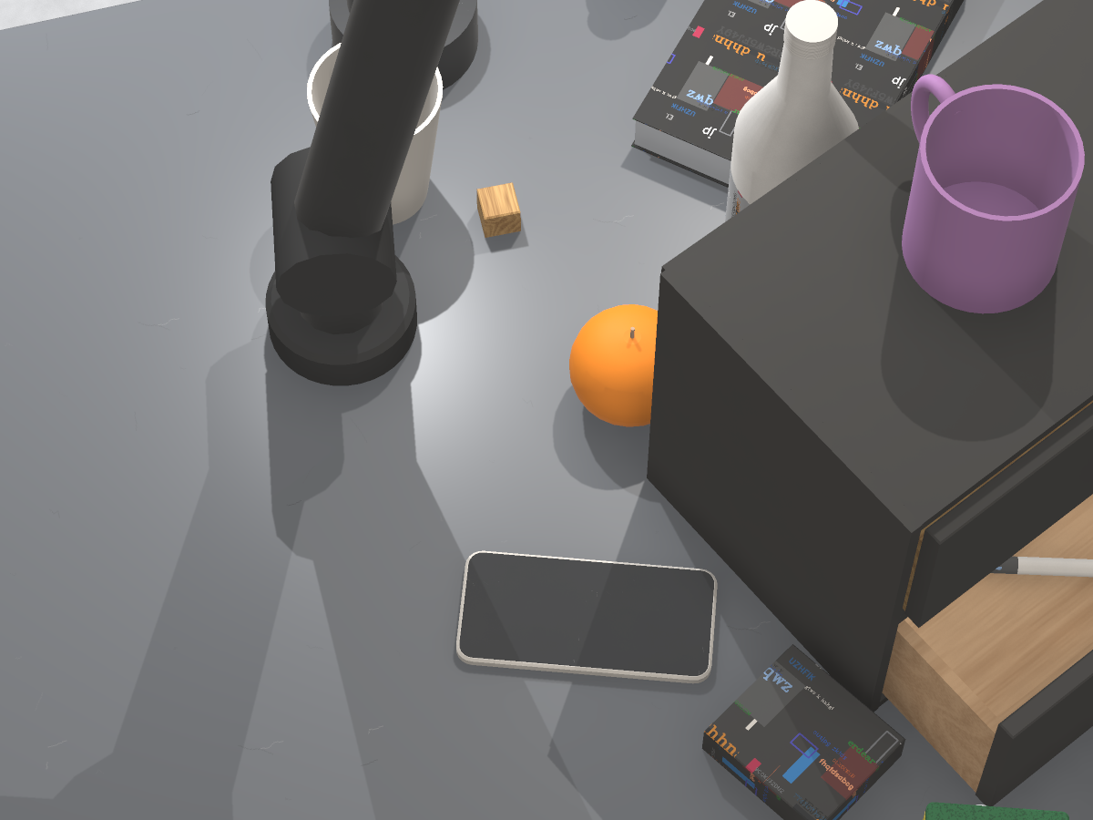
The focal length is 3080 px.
- Which is nearer to us in this shot, the mug at 992,175 or pixel 860,88?
Options: pixel 860,88 | the mug at 992,175
- the mug at 992,175
- Tell me how far it is between pixel 1029,558 and the box at 802,741.
Options: 0.82 m | 0.40 m | 0.19 m
- 0.19 m
- The mug at 992,175 from pixel 867,112, distance?
Options: 0.30 m | 0.53 m
- 0.30 m
- Please tell me the depth of the cube at 498,210 as seen from the camera.
Options: 0.59 m | 3.76 m | 2.03 m | 1.09 m
- 2.03 m
- From this vantage point, how far off is the phone at 587,617?
Options: 1.90 m | 11.31 m | 3.44 m | 6.24 m
- 1.90 m
- I'm wondering how far pixel 860,88 is from the phone at 587,617.
Options: 0.42 m | 0.30 m
- 0.42 m
- How far away does the box at 802,741 sit from the point where this was shot?
Options: 3.45 m | 1.84 m
- 1.84 m
- Ranking pixel 847,546 and pixel 867,112 by distance from the camera, which comes out farther?
Options: pixel 847,546 | pixel 867,112
- pixel 867,112
